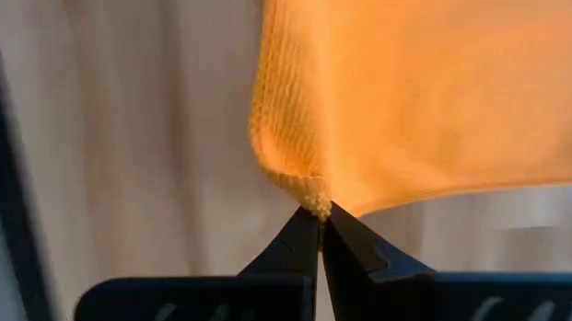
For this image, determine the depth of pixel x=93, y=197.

Roughly 169 mm

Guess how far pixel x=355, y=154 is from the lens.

Roughly 162 mm

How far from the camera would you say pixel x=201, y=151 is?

Roughly 168 mm

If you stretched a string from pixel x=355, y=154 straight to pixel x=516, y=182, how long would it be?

Roughly 100 mm

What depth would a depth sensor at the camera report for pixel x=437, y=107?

Roughly 161 mm

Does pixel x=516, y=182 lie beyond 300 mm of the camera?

No

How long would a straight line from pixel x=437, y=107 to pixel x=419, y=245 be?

Roughly 85 mm

